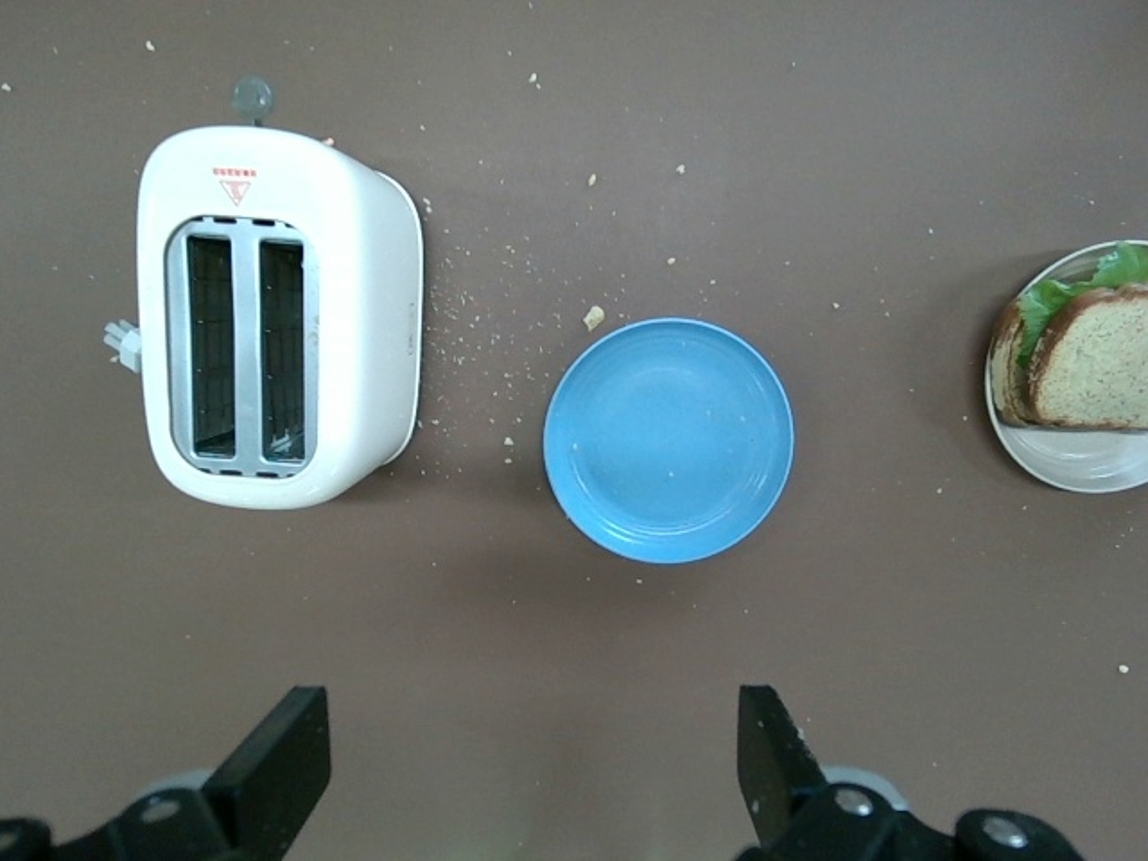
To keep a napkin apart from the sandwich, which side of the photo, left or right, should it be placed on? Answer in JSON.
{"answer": "left"}
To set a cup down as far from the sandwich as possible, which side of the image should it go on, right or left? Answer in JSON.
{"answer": "left"}
